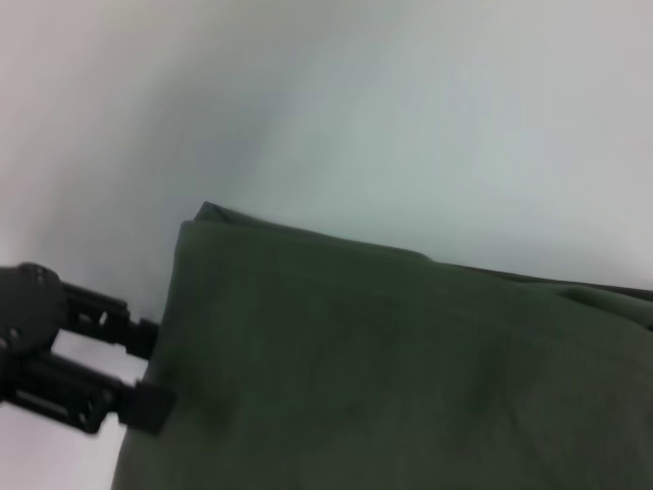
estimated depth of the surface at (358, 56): 35.6 centimeters
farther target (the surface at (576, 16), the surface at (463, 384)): the surface at (576, 16)
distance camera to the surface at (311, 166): 34.5 centimeters
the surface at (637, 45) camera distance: 32.5 centimeters
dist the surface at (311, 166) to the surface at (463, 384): 14.4 centimeters
